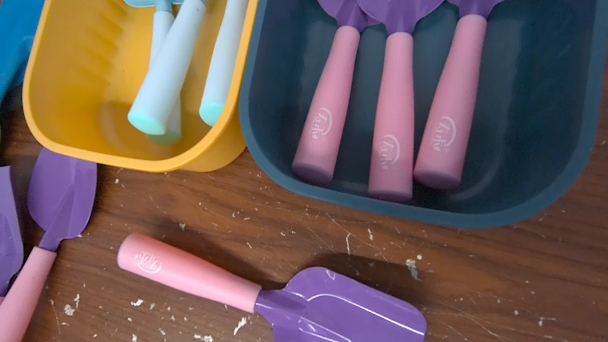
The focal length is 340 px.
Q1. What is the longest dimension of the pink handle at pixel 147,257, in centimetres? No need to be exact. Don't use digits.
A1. ten centimetres

